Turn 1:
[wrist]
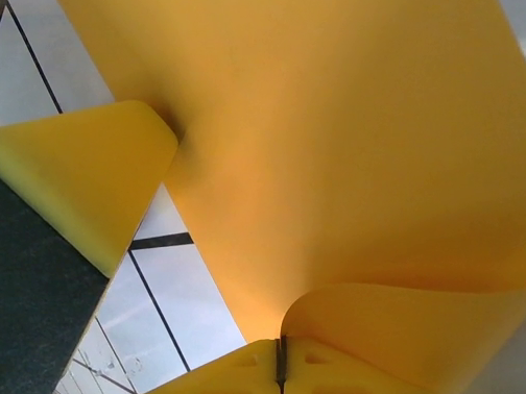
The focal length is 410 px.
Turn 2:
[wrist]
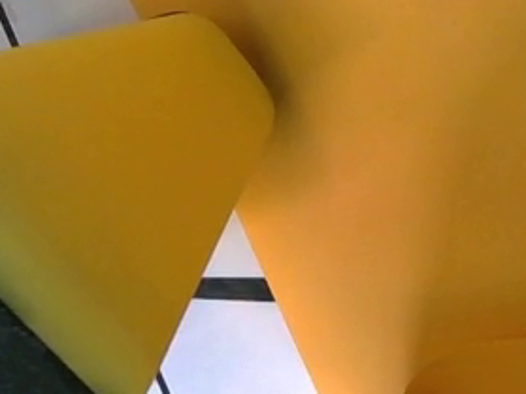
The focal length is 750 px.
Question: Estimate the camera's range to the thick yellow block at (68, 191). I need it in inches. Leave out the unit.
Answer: 2.6

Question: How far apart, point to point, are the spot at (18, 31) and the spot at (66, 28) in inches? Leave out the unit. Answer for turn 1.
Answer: 1.6

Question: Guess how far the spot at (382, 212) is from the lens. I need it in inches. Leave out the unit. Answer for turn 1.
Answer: 2.9

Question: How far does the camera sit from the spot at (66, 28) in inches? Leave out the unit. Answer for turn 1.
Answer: 5.0

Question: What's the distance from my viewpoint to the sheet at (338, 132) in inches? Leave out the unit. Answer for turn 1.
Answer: 2.9

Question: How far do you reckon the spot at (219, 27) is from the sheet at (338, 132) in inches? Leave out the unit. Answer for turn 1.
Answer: 1.3

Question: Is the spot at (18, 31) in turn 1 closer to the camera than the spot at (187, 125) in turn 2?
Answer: no

